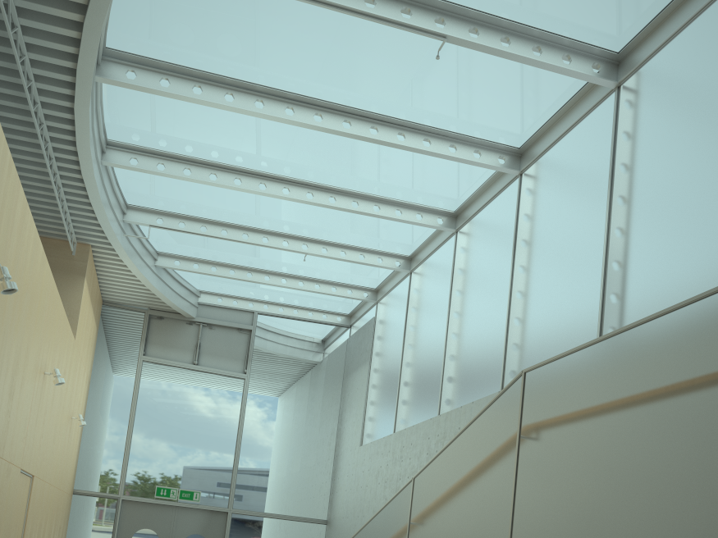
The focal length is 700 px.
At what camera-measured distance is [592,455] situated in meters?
3.07

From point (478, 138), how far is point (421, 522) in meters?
4.82

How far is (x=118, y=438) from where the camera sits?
12513mm

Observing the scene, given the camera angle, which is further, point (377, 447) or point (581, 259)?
point (377, 447)

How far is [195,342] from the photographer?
13615mm

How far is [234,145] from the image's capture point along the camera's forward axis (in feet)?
28.9

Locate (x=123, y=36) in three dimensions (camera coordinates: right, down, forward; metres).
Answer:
(-2.10, -1.97, 7.16)

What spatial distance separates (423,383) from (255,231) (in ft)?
11.2

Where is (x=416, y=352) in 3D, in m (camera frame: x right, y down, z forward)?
(0.85, 1.20, 10.44)

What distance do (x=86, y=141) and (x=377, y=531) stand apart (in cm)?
497

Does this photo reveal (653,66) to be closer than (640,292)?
No

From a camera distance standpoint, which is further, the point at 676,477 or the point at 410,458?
the point at 410,458

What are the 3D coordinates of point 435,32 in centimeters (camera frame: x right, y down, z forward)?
(63, -183, 648)

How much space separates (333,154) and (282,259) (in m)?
3.54

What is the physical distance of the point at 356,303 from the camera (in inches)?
550

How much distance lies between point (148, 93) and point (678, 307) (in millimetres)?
5945

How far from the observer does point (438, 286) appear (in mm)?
10193

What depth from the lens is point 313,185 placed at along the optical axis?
9541mm

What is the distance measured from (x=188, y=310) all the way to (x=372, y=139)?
6704mm

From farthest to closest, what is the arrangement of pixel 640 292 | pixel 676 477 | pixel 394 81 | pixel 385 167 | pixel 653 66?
pixel 385 167
pixel 394 81
pixel 653 66
pixel 640 292
pixel 676 477

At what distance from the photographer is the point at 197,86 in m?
7.64

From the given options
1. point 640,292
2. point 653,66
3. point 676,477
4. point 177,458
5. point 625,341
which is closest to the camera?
point 676,477

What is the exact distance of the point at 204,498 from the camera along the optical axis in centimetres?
1255
